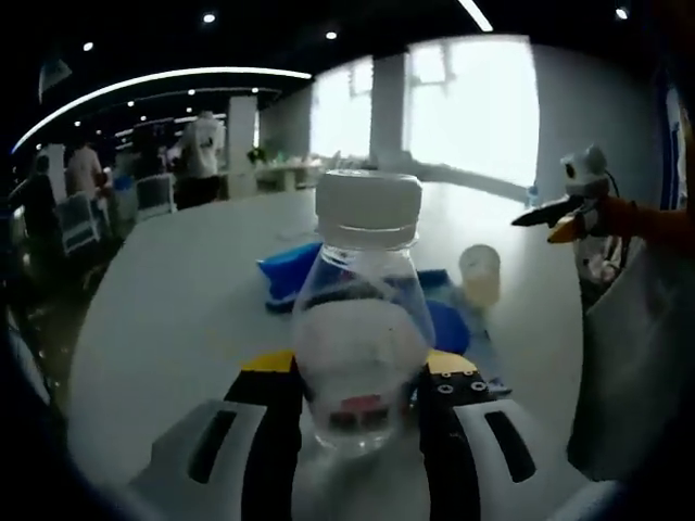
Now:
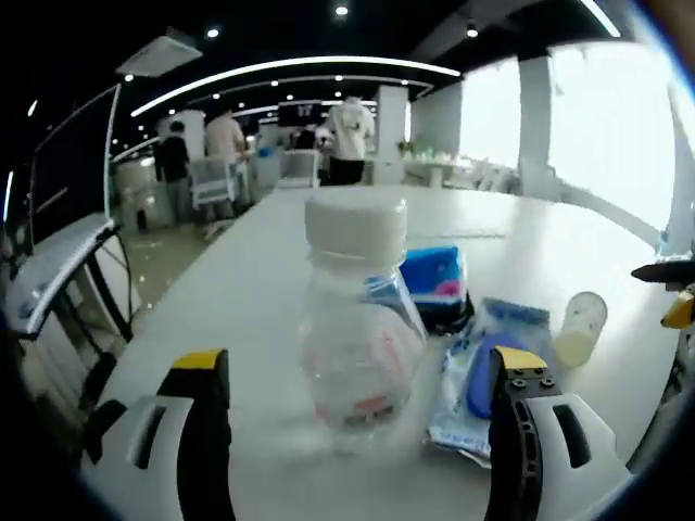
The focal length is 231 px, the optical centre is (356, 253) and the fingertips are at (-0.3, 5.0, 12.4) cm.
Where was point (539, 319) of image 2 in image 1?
[440, 278]
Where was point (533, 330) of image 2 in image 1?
[439, 289]
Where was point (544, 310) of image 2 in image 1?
[441, 270]
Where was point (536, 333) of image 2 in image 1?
[443, 290]
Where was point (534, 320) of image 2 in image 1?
[437, 280]
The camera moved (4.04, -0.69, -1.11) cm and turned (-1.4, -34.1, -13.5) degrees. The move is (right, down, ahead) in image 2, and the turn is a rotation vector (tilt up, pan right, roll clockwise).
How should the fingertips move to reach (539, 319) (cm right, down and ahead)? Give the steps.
In image 1: (440, 278)
Lens distortion: too large to triangulate
Depth ≈ 21.3 cm
Right of the camera ≈ 22.8 cm
Down from the camera ≈ 8.2 cm
Offset = (right, down, depth) - fingertips = (22.8, 8.2, 21.3) - (-0.3, 5.0, 12.4) = (23.1, 3.2, 8.9) cm
Is that point where the fingertips would close? no
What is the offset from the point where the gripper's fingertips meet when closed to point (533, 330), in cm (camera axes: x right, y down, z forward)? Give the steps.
In image 1: (439, 289)
Lens distortion: too large to triangulate
Depth ≈ 20.8 cm
Right of the camera ≈ 21.5 cm
Down from the camera ≈ 9.3 cm
Offset = (right, down, depth) - fingertips = (21.5, 9.3, 20.8) - (-0.3, 5.0, 12.4) = (21.8, 4.3, 8.4) cm
Is that point where the fingertips would close? no
